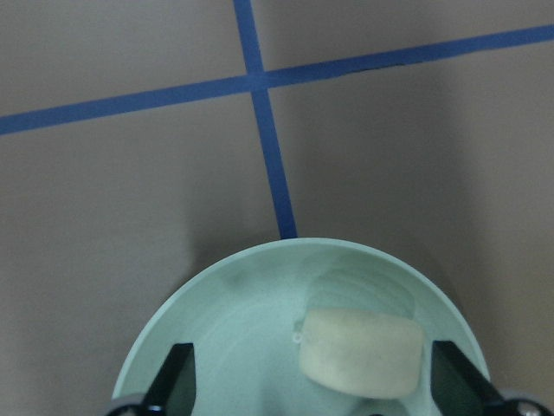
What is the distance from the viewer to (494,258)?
244 millimetres

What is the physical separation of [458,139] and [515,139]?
3.7 cm

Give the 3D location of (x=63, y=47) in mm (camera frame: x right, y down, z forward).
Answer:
(-119, -90, 221)

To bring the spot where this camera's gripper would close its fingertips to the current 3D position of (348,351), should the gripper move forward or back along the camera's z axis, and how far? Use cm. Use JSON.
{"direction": "forward", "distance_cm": 5.2}

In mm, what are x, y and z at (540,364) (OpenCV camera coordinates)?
(161, 95, 246)

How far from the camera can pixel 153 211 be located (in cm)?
22.3

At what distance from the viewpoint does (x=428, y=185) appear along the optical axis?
0.240 meters

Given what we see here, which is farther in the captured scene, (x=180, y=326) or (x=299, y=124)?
(x=299, y=124)

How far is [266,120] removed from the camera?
231mm

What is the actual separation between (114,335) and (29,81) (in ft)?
0.480

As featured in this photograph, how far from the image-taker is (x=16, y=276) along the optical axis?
0.215m

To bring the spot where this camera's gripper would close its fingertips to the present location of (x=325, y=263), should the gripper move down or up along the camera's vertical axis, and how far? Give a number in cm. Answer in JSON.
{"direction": "up", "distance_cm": 2.9}

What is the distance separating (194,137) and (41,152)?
8.2cm

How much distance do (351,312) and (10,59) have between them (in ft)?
0.762

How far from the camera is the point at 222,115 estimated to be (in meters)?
0.228

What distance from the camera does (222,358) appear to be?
0.726 ft

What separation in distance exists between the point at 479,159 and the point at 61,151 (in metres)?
0.242

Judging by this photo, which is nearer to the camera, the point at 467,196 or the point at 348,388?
the point at 348,388

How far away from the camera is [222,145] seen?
8.97 inches

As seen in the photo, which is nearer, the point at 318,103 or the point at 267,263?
the point at 267,263

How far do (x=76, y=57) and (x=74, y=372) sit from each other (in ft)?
0.565

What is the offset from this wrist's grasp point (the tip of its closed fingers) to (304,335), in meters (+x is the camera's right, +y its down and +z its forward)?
(0.001, 0.012, 0.059)

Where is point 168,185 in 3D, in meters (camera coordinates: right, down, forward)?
(-0.062, -0.014, 0.224)

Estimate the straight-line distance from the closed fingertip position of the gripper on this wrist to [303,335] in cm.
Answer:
6.1

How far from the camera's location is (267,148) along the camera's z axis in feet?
0.756
